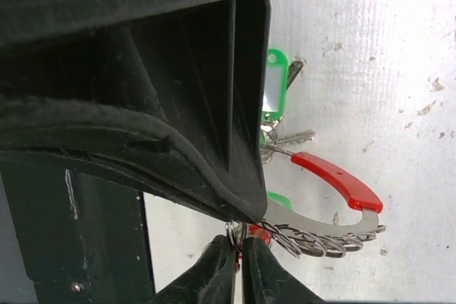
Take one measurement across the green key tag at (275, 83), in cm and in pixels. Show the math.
Real size ≈ 4.7 cm
Edges: (272, 120), (278, 50)
Size in the image = √((278 − 272)² + (120 − 50)²) = 70 px
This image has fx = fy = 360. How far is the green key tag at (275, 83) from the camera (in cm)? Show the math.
Distance from the camera = focal length × real size ÷ size in the image = 360 × 4.7 ÷ 70 = 24.2 cm
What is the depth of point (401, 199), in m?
0.259
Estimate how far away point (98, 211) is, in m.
0.315
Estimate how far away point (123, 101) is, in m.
0.061
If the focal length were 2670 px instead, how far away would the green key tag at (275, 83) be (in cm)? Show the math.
Distance from the camera = focal length × real size ÷ size in the image = 2670 × 4.7 ÷ 70 = 179.3 cm
